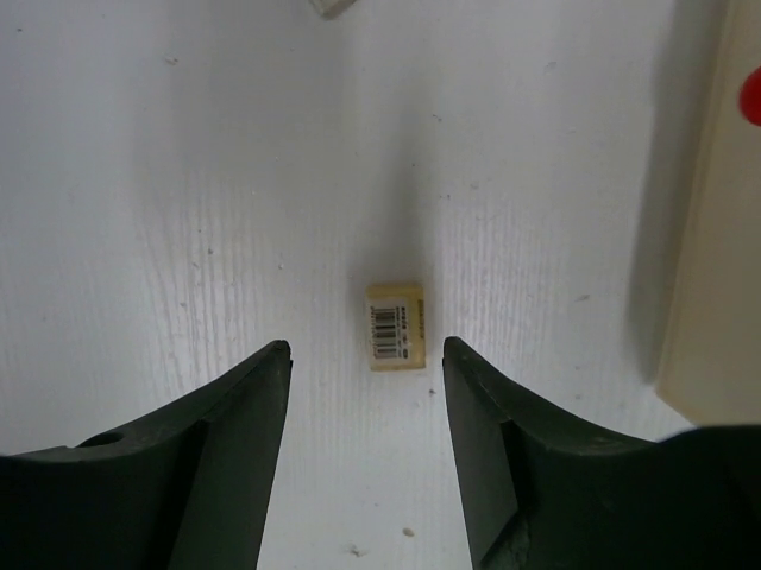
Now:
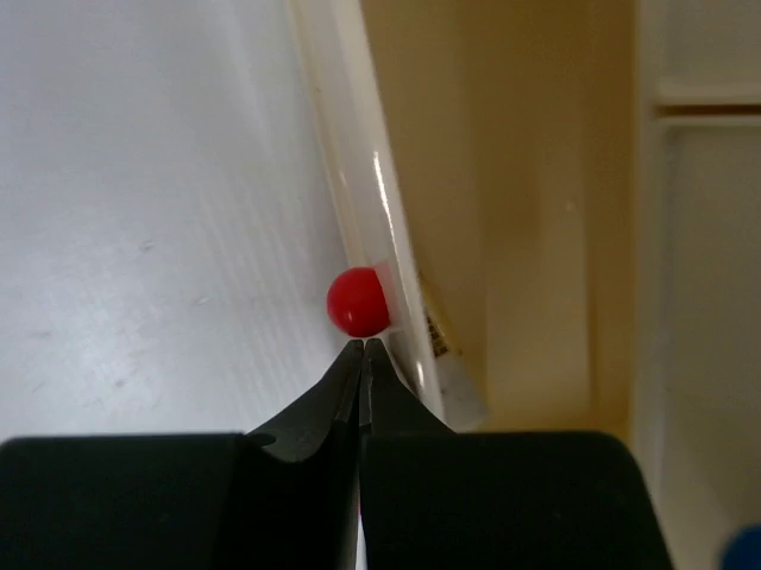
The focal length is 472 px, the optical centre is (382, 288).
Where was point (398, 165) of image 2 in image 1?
out of view
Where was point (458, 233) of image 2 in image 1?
out of view
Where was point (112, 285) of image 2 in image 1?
[526, 89]
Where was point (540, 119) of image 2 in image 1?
out of view
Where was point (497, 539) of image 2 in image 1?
on the gripper
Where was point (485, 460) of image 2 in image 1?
on the gripper
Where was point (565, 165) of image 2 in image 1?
out of view
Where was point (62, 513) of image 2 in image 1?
on the gripper
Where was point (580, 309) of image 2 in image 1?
out of view
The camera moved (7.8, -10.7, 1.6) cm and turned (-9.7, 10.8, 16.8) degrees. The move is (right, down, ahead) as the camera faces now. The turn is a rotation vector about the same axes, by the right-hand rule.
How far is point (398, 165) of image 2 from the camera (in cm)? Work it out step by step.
Same point in image 1: out of view, so can't triangulate
Depth by eye ≈ 15.4 cm
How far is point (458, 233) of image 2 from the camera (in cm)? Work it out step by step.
Same point in image 1: out of view, so can't triangulate
Depth by eye ≈ 16.7 cm
